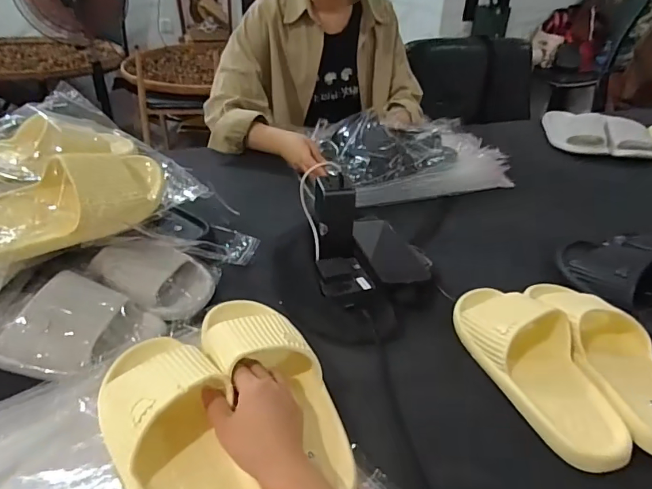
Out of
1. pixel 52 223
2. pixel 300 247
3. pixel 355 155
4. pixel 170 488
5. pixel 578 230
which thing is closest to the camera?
pixel 170 488

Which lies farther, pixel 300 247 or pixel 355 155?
pixel 355 155

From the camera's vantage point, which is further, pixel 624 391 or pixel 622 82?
pixel 622 82

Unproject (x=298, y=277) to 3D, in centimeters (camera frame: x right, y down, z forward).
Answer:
(-3.9, 4.7, 64.9)

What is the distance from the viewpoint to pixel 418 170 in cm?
90.2

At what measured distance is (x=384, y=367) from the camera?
54.2cm

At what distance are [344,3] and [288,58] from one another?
0.671 ft

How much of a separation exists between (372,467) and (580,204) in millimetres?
1086

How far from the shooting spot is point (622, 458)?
447 mm

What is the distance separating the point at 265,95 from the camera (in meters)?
1.190

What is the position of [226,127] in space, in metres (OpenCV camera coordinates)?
(-0.224, -0.262, 1.009)

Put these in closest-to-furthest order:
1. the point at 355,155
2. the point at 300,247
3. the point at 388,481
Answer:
1. the point at 388,481
2. the point at 300,247
3. the point at 355,155

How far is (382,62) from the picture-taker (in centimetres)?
129.3

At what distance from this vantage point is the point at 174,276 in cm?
62.8

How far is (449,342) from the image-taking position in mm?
575

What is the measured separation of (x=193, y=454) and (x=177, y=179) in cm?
39.1

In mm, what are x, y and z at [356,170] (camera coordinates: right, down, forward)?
(59, -143, 878)

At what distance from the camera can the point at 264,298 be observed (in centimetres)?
63.9

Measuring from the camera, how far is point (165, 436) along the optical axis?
16.55 inches

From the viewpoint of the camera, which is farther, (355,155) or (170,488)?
(355,155)

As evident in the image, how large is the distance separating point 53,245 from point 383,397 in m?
0.422

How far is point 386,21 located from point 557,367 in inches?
41.57

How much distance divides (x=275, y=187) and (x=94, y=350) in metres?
0.661
